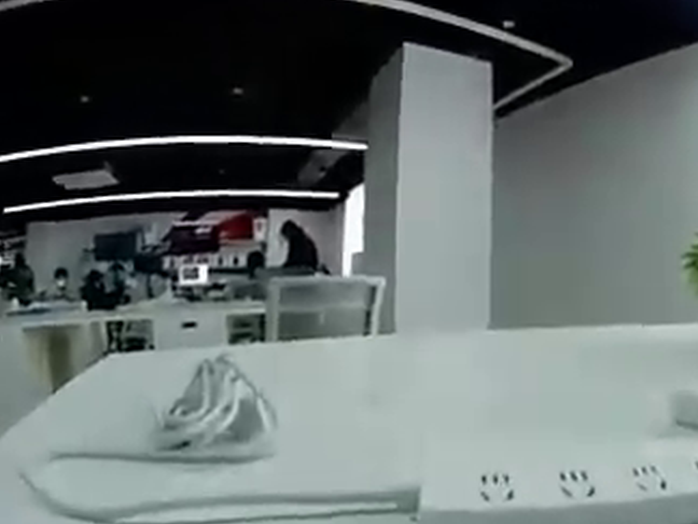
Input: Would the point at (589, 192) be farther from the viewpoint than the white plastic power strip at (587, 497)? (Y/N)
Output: Y
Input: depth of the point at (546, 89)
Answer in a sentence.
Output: In camera coordinates, the point at (546, 89) has a depth of 3.31 m.
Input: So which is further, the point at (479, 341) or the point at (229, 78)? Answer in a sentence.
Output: From the camera's viewpoint, the farther of the point at (479, 341) and the point at (229, 78) is the point at (229, 78).
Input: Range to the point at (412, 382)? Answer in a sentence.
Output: From the look of it, the point at (412, 382) is 0.58 m from the camera.
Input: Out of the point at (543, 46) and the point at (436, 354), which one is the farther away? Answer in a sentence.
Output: Looking at the point at (543, 46) and the point at (436, 354), the one further back is the point at (543, 46).
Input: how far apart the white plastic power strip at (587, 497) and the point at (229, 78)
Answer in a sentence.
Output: The actual distance between the white plastic power strip at (587, 497) and the point at (229, 78) is close to 4.31 m.
